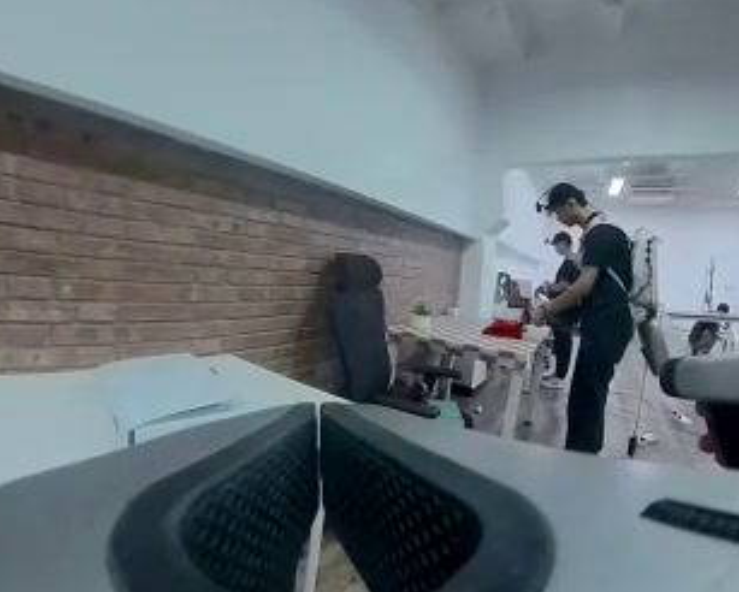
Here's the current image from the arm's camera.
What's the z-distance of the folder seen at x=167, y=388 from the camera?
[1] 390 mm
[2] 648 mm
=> 2
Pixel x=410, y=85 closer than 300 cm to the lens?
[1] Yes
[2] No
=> 1
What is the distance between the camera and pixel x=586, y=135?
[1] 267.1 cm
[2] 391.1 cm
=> 1
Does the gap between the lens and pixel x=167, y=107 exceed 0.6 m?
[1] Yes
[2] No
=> 1
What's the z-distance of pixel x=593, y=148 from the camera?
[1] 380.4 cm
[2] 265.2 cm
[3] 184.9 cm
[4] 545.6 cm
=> 2
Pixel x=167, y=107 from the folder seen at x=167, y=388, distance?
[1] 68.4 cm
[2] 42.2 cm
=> 1
